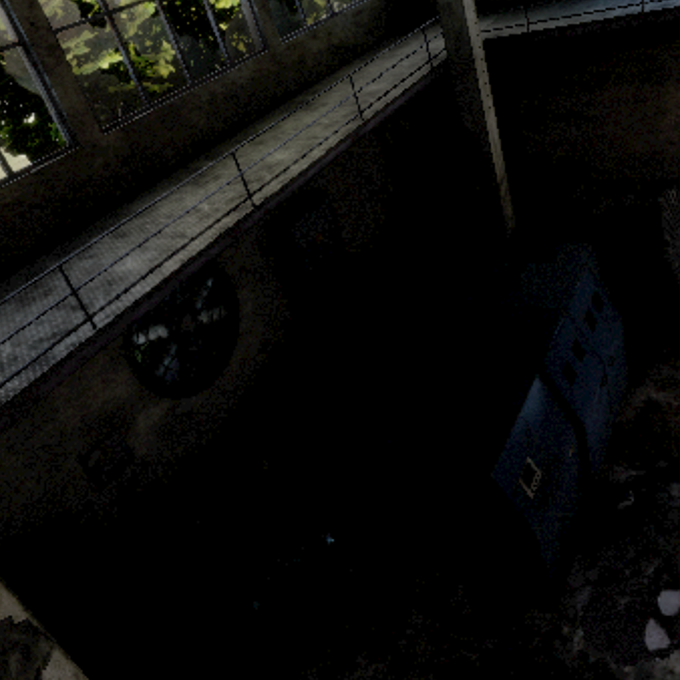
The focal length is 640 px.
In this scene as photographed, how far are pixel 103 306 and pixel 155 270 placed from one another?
824 millimetres

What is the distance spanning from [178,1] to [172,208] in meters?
8.54

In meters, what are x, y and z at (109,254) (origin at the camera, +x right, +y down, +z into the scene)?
(-2.56, -1.00, 7.25)

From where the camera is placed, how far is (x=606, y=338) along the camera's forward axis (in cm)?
804

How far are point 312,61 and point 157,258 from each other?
6.61 meters

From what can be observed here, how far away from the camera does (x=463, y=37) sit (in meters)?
10.1

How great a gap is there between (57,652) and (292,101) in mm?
8810

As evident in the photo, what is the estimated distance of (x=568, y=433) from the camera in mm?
7120

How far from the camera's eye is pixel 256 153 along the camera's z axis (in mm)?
8903

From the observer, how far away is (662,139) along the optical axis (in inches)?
500

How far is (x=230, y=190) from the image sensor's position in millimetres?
7903

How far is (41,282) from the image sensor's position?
23.4 ft

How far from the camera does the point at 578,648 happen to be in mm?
6447

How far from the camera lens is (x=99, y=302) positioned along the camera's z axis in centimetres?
622

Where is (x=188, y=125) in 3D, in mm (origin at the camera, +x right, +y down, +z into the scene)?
(-2245, -3231, 9377)

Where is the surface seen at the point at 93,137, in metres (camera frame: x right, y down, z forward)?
(-3.15, -2.64, 8.19)
